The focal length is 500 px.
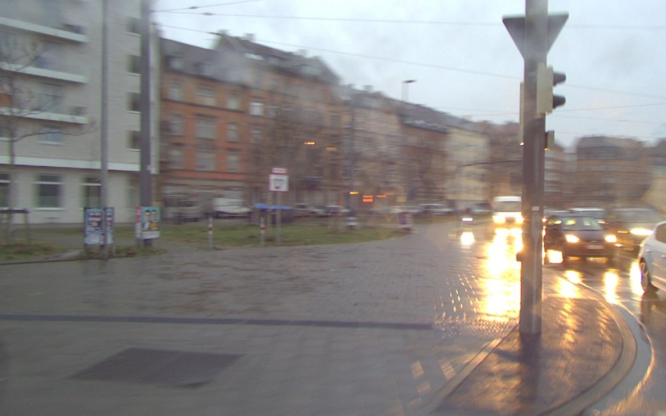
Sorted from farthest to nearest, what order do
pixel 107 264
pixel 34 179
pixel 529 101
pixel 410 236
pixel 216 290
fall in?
pixel 34 179, pixel 410 236, pixel 107 264, pixel 216 290, pixel 529 101

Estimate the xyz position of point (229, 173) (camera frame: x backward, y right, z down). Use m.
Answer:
(-62.08, -12.31, -4.00)

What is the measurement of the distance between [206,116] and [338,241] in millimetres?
44798

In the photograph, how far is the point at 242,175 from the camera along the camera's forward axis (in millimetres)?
63251

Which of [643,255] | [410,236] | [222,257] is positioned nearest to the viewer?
[643,255]

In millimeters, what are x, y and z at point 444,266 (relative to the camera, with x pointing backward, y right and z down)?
(-12071, 2719, 1364)

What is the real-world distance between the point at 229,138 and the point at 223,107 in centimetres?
354

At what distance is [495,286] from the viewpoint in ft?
30.6

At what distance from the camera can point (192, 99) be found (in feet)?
193

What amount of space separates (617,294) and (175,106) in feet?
180

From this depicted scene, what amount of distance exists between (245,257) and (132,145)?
33.6m

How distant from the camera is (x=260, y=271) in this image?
10.8m

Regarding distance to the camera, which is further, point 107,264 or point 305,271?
point 107,264

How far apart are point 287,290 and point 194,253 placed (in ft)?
20.5

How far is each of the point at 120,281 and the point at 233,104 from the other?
5547cm

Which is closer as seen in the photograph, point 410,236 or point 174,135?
point 410,236

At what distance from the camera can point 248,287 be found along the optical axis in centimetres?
885

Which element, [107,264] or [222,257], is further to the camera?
[222,257]

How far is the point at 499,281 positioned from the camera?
9799 mm

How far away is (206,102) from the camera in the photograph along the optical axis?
6005 cm

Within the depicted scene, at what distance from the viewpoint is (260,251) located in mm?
14931

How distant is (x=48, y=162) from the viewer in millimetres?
35975

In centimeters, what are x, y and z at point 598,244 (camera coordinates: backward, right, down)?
(-1496, 821, 110)
